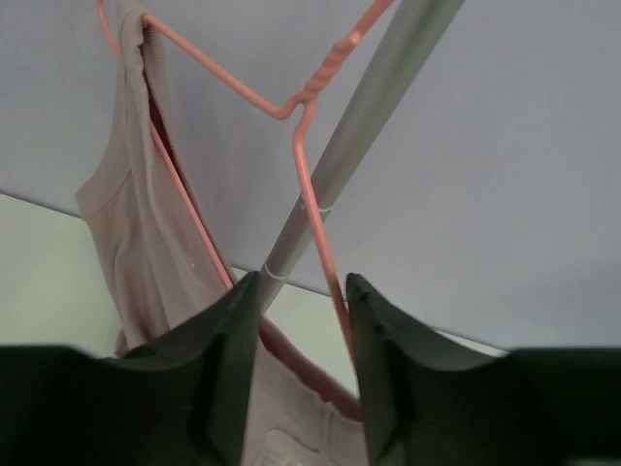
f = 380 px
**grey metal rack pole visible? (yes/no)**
yes

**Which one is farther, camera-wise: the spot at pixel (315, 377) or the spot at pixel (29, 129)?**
In this photo, of the spot at pixel (315, 377) and the spot at pixel (29, 129), the more distant one is the spot at pixel (29, 129).

